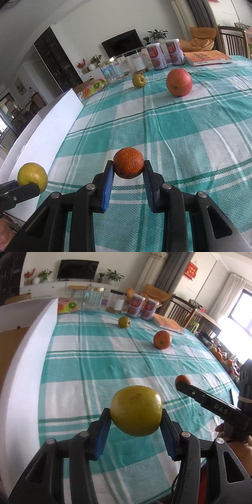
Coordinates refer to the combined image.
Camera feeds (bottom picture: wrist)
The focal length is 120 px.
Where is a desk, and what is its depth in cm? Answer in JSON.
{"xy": [104, 368], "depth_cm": 26.9}
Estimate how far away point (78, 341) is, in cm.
29.9
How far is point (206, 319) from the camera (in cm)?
253.8
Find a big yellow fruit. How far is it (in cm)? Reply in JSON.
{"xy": [136, 411], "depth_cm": 9.3}
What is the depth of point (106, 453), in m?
0.159
